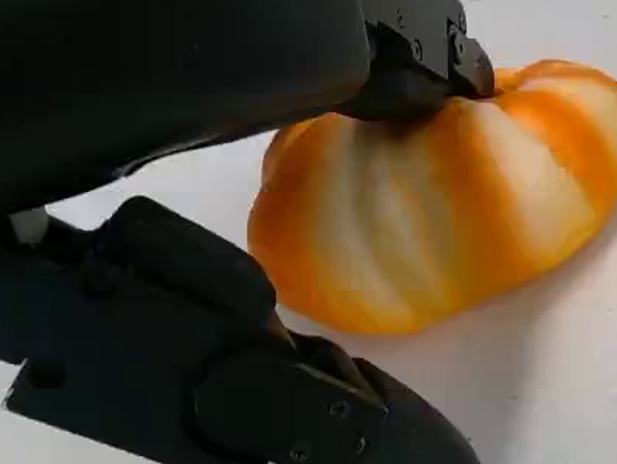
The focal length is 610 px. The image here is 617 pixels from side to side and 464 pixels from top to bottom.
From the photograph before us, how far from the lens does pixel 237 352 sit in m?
0.088

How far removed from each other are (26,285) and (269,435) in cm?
3.9

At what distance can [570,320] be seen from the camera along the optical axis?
5.63 inches

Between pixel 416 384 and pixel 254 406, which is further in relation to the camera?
pixel 416 384

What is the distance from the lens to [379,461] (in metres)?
0.097

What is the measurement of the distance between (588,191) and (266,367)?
94mm

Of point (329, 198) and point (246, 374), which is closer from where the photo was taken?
point (246, 374)

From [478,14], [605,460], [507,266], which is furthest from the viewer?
[478,14]

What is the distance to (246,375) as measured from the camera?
0.088 m

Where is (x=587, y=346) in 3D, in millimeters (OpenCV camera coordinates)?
(66, 27, 136)

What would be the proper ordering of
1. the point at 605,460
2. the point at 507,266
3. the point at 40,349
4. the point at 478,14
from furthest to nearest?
the point at 478,14, the point at 507,266, the point at 605,460, the point at 40,349

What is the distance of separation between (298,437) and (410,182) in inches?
2.68

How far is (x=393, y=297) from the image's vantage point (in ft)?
0.482

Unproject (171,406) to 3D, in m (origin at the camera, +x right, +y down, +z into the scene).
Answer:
(-0.019, 0.024, 0.086)

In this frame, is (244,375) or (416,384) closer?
(244,375)

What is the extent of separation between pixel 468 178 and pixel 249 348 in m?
0.071

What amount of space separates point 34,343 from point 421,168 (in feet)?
0.291

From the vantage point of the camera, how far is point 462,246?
0.459 ft

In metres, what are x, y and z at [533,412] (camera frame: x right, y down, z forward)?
(0.051, 0.042, 0.133)

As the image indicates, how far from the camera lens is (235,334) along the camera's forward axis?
9.0 cm

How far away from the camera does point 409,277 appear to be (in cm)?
14.4

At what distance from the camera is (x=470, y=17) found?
267 millimetres

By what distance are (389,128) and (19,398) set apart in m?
0.094
